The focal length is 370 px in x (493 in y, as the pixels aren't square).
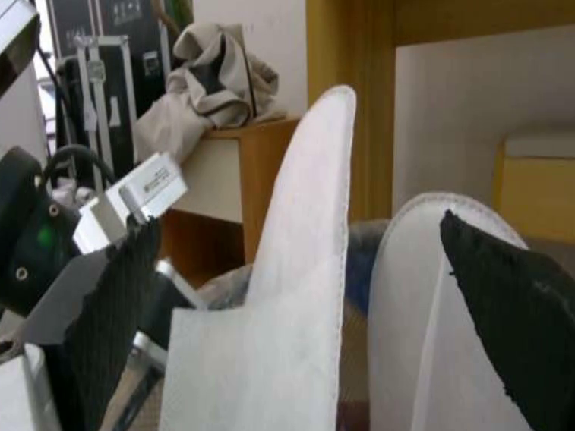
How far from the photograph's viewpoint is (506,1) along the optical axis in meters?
0.84

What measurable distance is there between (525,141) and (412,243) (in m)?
0.62

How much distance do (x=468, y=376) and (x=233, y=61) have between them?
82.0cm

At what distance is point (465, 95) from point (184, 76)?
27.52 inches

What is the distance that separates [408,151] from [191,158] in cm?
57.6

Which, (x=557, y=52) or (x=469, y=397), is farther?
(x=557, y=52)

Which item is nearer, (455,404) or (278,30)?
(455,404)

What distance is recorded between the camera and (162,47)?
2.25 meters

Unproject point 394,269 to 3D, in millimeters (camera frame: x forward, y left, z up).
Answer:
(211, -61, -23)

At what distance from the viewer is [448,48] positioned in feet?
3.04

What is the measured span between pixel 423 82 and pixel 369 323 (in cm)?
85.4

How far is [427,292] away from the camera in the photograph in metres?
0.19

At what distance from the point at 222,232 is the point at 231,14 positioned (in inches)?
27.86

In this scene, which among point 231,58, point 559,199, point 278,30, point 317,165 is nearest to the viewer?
point 317,165

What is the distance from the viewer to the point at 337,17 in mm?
694

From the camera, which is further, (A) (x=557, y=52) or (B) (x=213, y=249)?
(B) (x=213, y=249)

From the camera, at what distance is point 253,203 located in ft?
2.60

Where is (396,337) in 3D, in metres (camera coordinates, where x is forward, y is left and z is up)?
(0.209, -0.061, -0.052)

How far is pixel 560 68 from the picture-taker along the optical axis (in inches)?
32.76

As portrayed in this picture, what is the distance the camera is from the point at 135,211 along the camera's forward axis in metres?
0.22

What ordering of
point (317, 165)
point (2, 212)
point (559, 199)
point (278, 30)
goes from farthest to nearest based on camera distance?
point (278, 30), point (559, 199), point (317, 165), point (2, 212)

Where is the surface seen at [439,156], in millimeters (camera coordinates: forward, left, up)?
(987, -398, 115)

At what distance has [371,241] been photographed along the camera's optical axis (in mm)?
239
